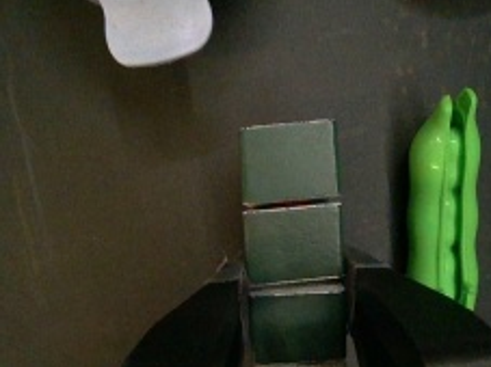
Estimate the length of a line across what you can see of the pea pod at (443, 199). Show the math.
Real size: about 3.1 cm
Edge pixels: (409, 199), (476, 199)
Apparent size = 476 - 409 = 67 px
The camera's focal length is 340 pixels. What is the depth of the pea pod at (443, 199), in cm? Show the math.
Depth = focal length * real size / apparent size = 340 * 3.1 / 67 = 15.7 cm
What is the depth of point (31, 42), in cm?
17.4
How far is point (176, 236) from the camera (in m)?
0.180
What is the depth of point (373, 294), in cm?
10.0
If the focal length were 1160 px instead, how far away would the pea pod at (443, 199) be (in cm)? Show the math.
Depth = focal length * real size / apparent size = 1160 * 3.1 / 67 = 53.7 cm
